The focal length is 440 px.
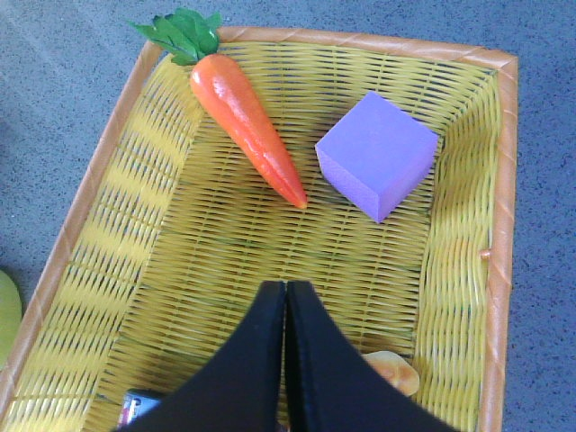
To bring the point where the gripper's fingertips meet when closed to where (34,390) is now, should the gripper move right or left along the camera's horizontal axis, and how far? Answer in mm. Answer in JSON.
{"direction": "left", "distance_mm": 163}

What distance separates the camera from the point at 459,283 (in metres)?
0.29

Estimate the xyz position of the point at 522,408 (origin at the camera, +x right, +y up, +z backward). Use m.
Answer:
(0.159, -0.136, -0.300)

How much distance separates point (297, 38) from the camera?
1.140ft

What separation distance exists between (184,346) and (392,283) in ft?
0.54

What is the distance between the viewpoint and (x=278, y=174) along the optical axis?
0.35 m

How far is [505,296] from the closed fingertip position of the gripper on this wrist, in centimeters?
19.4

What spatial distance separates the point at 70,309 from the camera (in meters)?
0.31

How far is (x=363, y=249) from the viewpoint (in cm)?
34.4

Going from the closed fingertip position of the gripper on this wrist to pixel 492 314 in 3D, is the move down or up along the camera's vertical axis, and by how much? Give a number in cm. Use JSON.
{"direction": "down", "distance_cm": 3.2}

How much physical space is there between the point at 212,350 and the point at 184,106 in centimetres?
20.4

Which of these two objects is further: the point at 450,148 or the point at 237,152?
the point at 237,152

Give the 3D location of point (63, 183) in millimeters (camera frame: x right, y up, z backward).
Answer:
(-206, 21, -416)

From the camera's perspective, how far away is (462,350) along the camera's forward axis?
275 millimetres

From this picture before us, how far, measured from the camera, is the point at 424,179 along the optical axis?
1.159 feet

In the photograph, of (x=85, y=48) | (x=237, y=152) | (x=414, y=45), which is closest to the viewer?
(x=414, y=45)

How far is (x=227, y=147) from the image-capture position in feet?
1.28

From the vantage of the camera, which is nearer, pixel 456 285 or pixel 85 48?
pixel 456 285

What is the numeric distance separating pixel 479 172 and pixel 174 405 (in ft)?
0.96

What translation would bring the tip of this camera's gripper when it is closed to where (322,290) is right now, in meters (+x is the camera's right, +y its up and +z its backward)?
(0.026, -0.033, -0.220)

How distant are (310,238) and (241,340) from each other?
27.1 cm

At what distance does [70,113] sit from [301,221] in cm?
26.4

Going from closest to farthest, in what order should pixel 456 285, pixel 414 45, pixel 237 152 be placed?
pixel 456 285 < pixel 414 45 < pixel 237 152

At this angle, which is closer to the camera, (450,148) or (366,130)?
(366,130)

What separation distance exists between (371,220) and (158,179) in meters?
0.18

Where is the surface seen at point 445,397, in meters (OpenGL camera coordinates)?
(0.098, -0.117, -0.272)

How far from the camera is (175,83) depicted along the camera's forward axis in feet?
1.23
